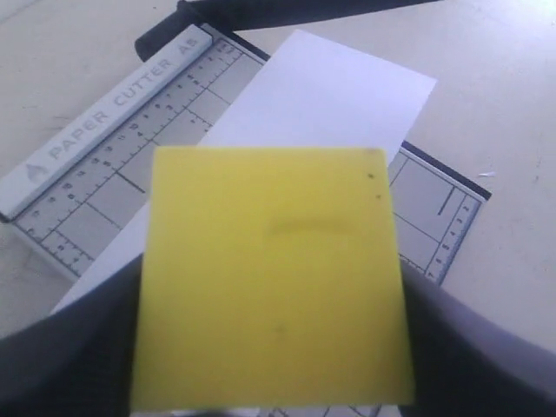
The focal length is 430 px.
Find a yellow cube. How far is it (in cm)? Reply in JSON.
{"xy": [271, 274], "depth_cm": 9.9}
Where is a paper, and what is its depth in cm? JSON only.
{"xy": [321, 96], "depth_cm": 28.5}
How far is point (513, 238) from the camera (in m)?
0.289
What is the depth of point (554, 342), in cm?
25.9
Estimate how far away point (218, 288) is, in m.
0.097
